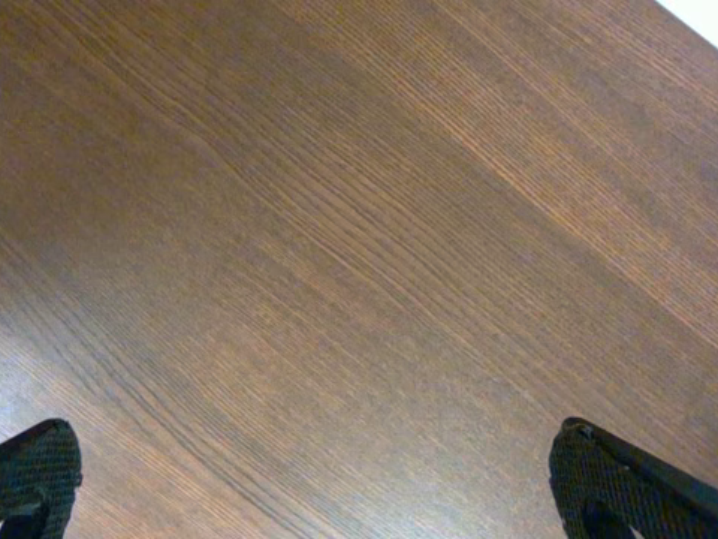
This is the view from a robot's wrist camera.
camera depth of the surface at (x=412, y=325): 0.321 meters
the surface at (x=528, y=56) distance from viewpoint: 0.320 meters
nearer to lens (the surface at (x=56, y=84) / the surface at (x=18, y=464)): the surface at (x=18, y=464)
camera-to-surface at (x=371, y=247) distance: 0.318 meters
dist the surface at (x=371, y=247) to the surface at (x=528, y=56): 0.159 meters
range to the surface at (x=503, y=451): 0.327 meters
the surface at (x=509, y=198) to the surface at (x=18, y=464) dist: 0.302 meters
